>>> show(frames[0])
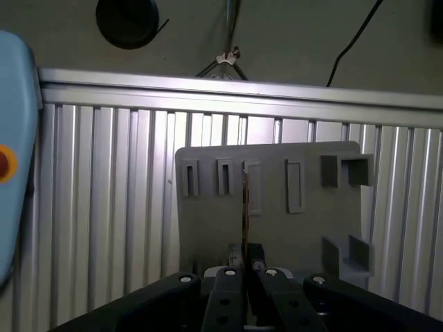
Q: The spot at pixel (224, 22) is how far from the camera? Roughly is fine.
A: About 43 in
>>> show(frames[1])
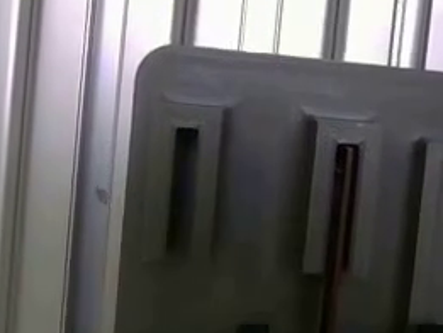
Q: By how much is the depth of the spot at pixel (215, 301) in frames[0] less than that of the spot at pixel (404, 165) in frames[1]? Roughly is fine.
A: 3 in
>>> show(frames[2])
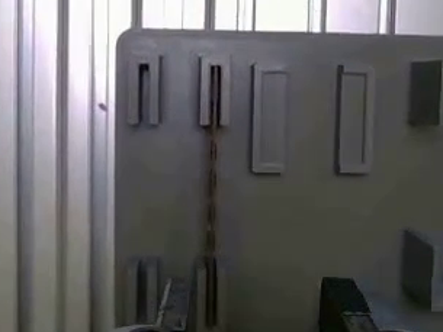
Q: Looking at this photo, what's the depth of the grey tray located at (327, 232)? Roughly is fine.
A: About 13 in
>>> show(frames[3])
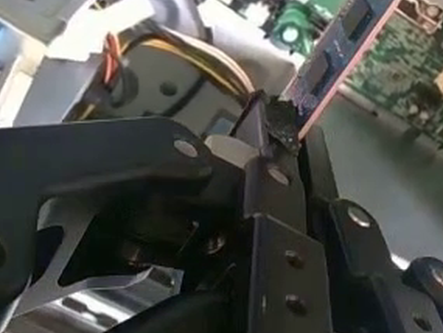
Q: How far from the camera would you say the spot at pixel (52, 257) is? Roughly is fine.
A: About 4 in
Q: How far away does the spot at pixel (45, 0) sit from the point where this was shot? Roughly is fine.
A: About 9 in
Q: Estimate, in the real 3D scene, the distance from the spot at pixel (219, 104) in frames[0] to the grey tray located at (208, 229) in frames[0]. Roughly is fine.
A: About 5 in
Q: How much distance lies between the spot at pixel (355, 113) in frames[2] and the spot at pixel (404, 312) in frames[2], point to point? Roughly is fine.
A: About 5 in
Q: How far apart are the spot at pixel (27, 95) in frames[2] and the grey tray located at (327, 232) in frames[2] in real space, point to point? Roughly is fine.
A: About 7 in
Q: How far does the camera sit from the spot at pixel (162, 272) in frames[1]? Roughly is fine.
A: About 7 in
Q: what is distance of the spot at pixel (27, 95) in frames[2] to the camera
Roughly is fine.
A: About 12 in
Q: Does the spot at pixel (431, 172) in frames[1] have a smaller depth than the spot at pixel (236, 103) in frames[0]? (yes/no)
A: Yes
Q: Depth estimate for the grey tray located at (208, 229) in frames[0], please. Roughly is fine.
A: About 12 in
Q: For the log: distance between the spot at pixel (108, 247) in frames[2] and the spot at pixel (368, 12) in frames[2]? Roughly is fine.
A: About 8 in
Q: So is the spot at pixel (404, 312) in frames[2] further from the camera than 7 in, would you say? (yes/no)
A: Yes
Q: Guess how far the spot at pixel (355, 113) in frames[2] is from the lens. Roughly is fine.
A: About 12 in
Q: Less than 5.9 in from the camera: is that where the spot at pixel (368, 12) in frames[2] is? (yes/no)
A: No
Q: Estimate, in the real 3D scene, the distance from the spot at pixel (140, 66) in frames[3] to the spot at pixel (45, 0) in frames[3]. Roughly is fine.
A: About 6 in
